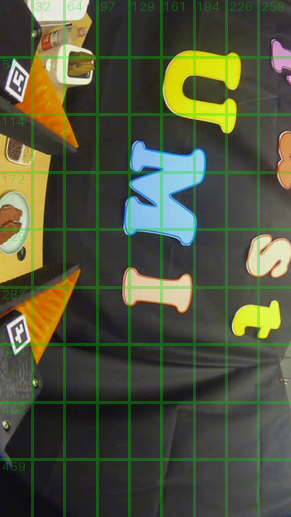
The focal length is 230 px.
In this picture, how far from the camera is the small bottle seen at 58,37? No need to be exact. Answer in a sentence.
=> The small bottle seen at 58,37 sits about 34 cm away.
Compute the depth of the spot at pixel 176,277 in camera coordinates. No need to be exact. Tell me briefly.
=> Close to 84 cm.
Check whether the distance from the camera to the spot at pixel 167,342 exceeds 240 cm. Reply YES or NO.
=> NO.
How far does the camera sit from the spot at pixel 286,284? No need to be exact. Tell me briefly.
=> 79 cm, roughly.
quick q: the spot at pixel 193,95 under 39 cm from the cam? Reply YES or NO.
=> NO.
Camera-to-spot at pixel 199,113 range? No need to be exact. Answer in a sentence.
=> It's roughly 62 cm from the lens.
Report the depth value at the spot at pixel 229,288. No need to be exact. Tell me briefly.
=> Roughly 83 cm.
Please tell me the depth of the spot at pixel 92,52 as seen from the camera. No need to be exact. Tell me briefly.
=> 59 cm or so.
